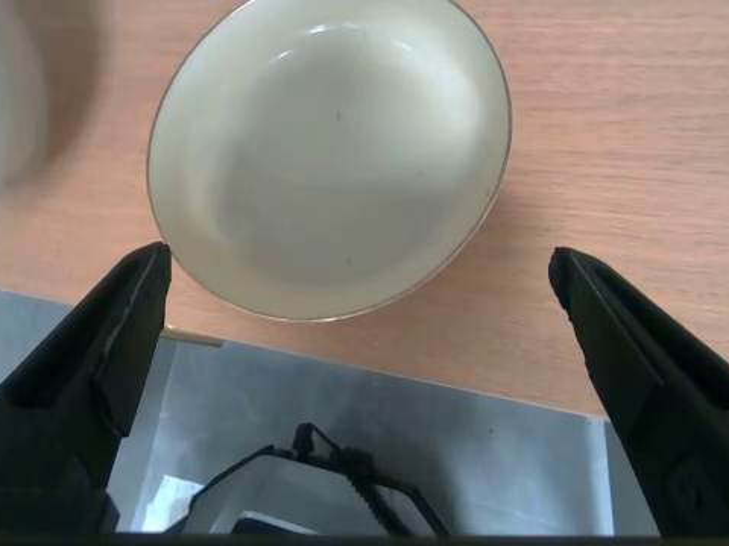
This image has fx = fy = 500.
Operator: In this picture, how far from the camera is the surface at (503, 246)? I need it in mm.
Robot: I'd say 200 mm.
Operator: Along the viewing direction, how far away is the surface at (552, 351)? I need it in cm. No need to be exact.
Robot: 19 cm, roughly.
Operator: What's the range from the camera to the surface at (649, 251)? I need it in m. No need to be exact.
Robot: 0.19 m.
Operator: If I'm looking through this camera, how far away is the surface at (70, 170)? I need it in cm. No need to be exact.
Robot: Its depth is about 25 cm.
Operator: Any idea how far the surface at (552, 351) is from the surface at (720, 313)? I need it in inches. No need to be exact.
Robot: They're about 2 in apart.
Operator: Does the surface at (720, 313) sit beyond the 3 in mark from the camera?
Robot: yep
